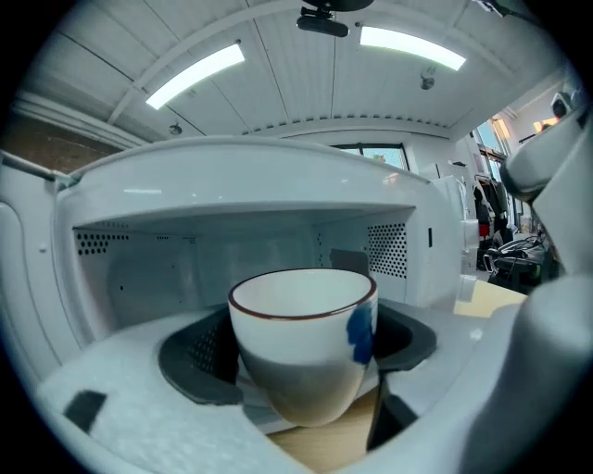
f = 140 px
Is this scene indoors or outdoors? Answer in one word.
Indoors
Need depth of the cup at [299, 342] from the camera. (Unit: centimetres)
Around 4.7 cm
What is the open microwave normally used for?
It is normally used for heating food and drinks.
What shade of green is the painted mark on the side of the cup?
The painted mark on the cup is blue, not green.
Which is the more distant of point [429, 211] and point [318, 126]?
Point [318, 126]
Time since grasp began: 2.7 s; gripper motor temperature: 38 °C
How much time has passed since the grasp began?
2.7 seconds
